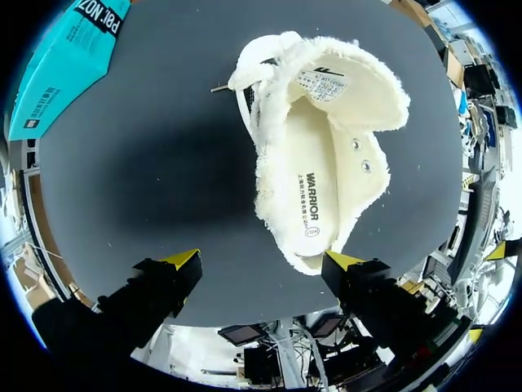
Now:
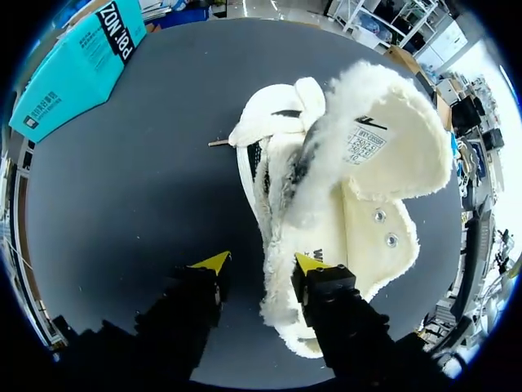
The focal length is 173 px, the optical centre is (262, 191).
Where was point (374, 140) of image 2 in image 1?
[336, 83]
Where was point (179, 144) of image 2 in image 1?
[185, 94]
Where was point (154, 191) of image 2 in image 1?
[167, 136]
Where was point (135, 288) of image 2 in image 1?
[157, 224]
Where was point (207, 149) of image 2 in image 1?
[208, 95]
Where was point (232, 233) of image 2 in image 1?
[235, 162]
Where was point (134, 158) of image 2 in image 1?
[146, 114]
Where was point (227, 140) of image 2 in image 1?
[226, 86]
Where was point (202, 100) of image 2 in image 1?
[200, 54]
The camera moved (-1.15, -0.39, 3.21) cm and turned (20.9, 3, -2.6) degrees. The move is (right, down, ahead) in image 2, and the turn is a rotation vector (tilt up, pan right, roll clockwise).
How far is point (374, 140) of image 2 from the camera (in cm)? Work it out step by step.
Match in image 1: (336, 83)
Lens distortion: too large to triangulate
Depth ≈ 6.2 cm
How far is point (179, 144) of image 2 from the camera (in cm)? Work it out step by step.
Match in image 1: (185, 94)
Lens distortion: too large to triangulate
Depth ≈ 16.1 cm
